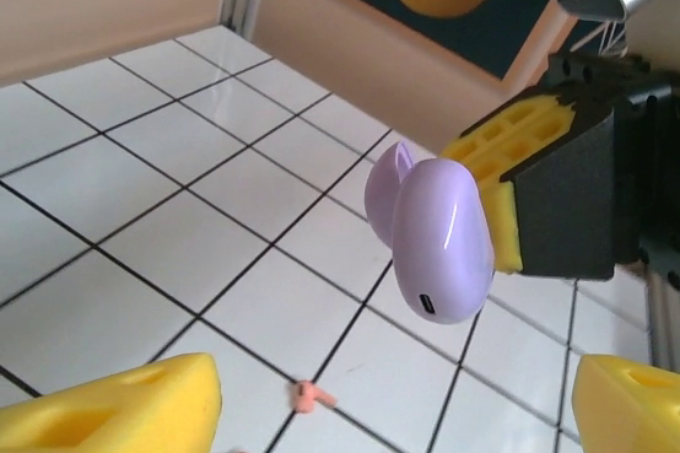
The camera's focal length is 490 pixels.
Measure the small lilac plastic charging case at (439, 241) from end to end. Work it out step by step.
Real span: about 5.6 cm
Edge pixels: (395, 144), (473, 315)
Span in the image = sqrt((473 - 395)^2 + (315 - 144)^2) = 188 px
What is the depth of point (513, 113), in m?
0.179
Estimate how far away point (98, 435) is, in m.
0.062
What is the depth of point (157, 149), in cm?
47.7
